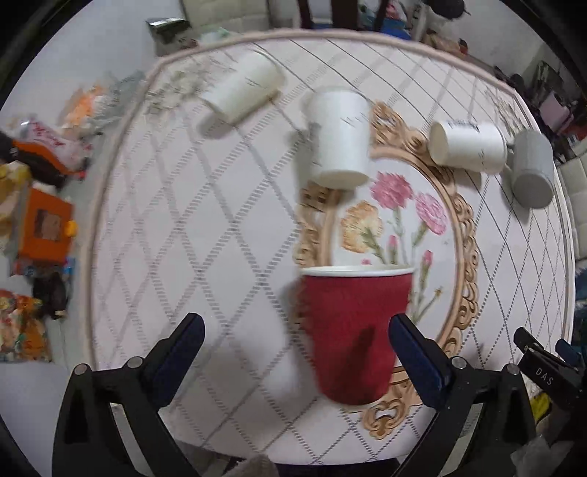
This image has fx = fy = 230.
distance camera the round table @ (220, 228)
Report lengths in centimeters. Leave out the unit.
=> 22.8
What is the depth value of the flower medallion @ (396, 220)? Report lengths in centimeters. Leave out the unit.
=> 21.6
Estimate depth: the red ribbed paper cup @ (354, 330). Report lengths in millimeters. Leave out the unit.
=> 134
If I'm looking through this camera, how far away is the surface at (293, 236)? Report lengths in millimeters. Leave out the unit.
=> 221
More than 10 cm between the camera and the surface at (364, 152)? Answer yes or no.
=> yes
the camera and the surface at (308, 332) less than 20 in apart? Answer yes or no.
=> yes
